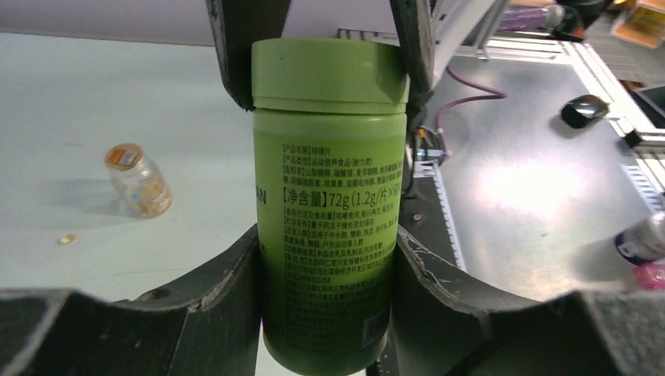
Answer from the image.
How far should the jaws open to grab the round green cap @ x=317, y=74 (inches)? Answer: 0.7
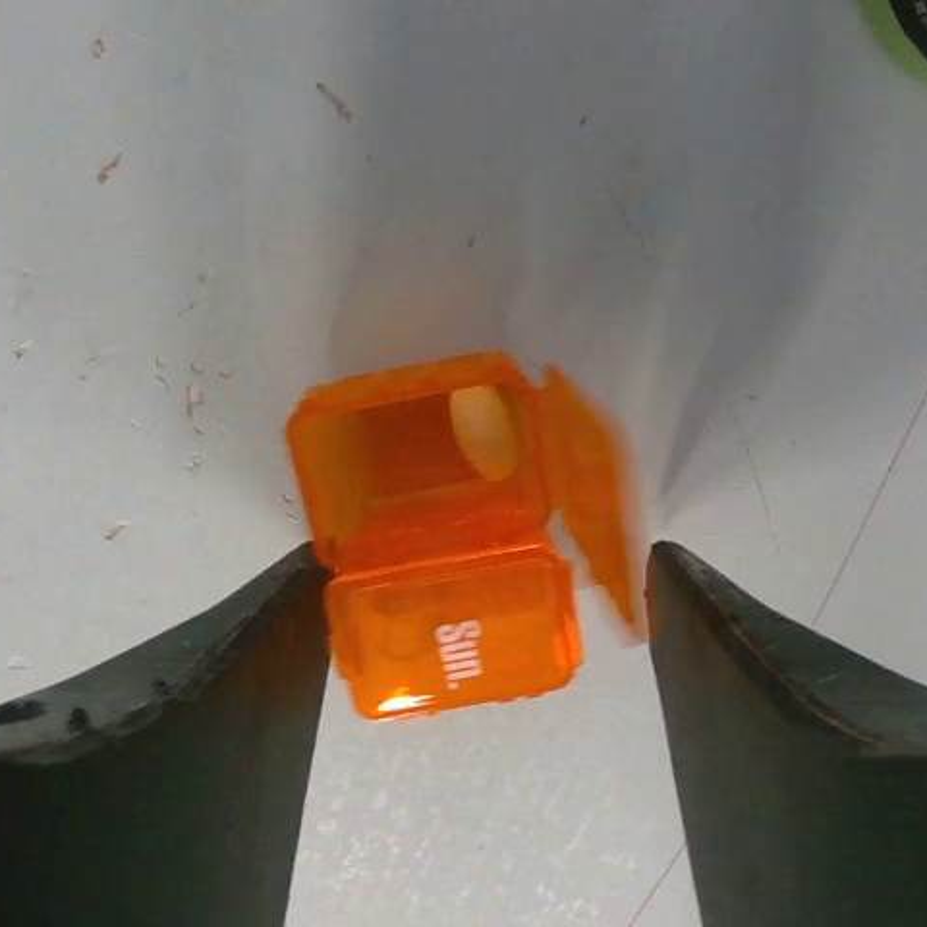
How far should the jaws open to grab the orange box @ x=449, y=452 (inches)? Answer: 2.2
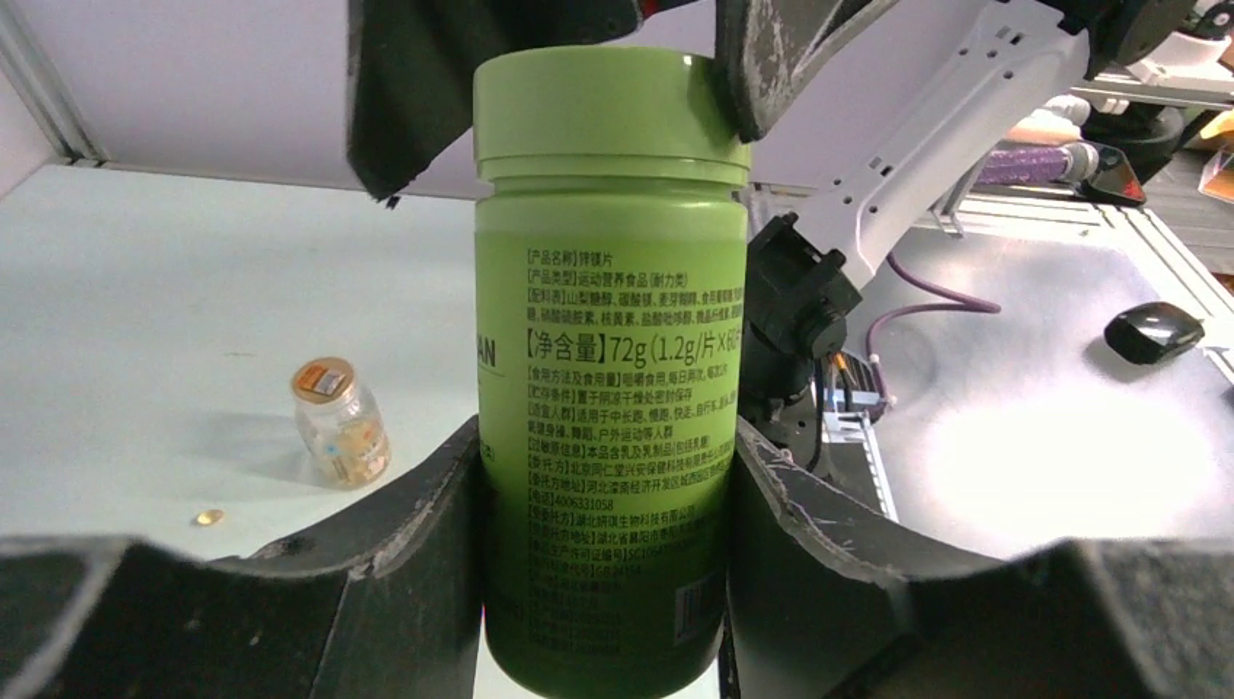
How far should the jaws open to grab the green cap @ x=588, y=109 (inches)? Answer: 0.7
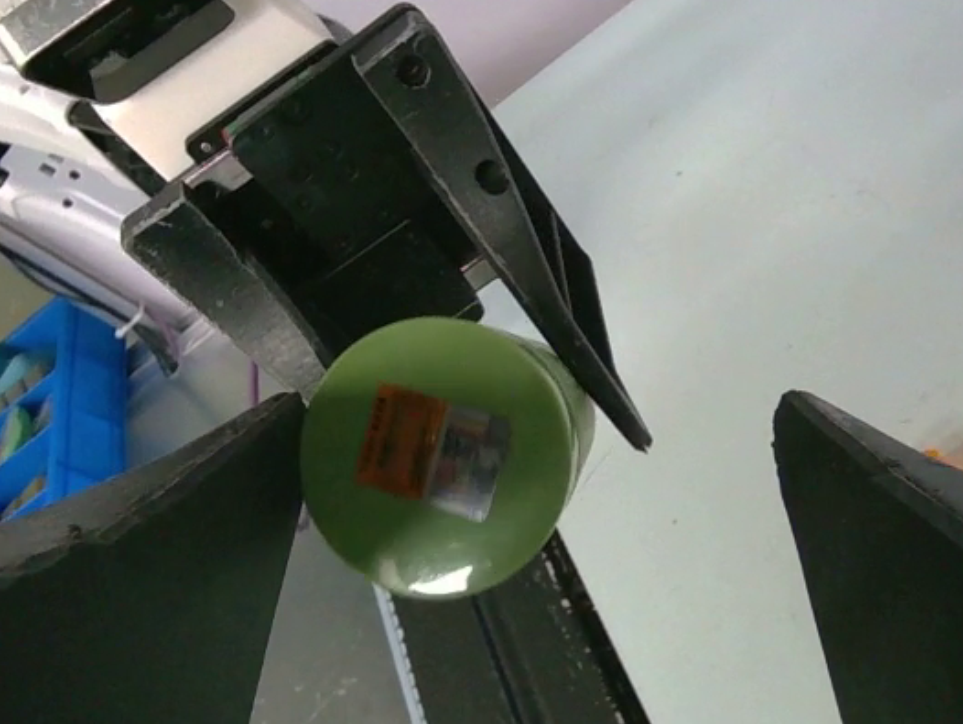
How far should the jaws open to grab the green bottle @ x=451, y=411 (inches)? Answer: 1.9
